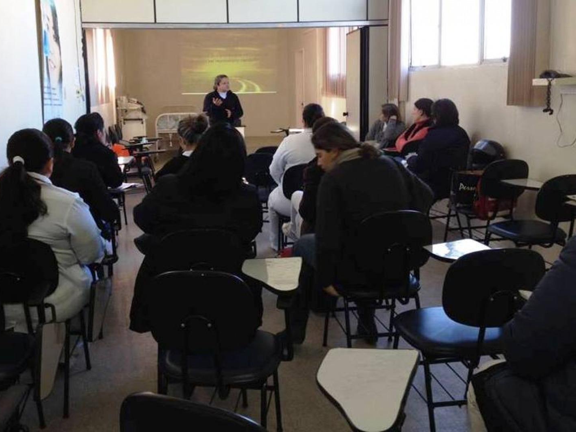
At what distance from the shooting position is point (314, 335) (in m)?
3.59

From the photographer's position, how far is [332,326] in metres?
3.76

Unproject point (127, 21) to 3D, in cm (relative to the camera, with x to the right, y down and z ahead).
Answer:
(-200, -242, 782)

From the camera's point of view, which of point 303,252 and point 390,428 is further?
point 303,252

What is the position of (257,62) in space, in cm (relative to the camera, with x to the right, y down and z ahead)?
(-69, -342, 1401)

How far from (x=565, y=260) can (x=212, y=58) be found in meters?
13.0

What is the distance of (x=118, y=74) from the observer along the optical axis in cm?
1234

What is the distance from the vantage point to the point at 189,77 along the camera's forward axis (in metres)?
13.7

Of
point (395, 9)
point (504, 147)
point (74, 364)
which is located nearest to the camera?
point (74, 364)

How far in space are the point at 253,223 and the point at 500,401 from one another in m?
1.39

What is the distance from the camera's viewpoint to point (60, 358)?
3.02 meters

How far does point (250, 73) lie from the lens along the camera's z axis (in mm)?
14021

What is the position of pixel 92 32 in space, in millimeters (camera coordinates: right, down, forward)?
(-2798, -2613, 8971)

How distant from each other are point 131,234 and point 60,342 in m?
3.75

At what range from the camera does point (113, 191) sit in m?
5.12

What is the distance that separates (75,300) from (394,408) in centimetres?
180

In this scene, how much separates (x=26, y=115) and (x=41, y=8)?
117cm

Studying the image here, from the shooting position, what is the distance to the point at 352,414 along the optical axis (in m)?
1.41

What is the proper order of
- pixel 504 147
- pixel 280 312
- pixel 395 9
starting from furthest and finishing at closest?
pixel 395 9
pixel 504 147
pixel 280 312

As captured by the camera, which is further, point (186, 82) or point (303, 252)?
point (186, 82)

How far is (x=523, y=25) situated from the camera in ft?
15.7

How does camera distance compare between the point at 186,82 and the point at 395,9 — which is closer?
the point at 395,9

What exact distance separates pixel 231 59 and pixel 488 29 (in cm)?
879
